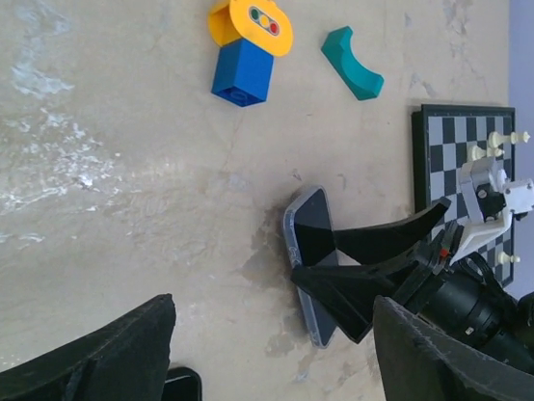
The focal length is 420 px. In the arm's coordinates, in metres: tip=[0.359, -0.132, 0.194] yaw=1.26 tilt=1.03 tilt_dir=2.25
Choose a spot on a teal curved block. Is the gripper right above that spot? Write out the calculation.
Teal curved block: at (364, 81)
Where the gripper would land: (101, 261)
Offset right in the picture ≈ 0.259 m
Offset up in the picture ≈ 0.175 m
Picture right, in the arm's axes = (cos(yaw), sin(yaw)) = (cos(1.26), sin(1.26)) = (0.306, 0.952)
Picture up, in the arm's axes = (-sin(yaw), cos(yaw)) = (-0.952, 0.306)
Move = offset right * picture right + offset up * picture up = 0.259 * (0.306, 0.952) + 0.175 * (-0.952, 0.306) = (-0.087, 0.300) m
Goal = tip + move = (0.359, -0.132) + (-0.087, 0.300) = (0.272, 0.168) m
Distance to move = sqrt((-0.087)^2 + 0.300^2) = 0.312 m
Lined up (within 0.02 m)? 0.312 >= 0.02, so no
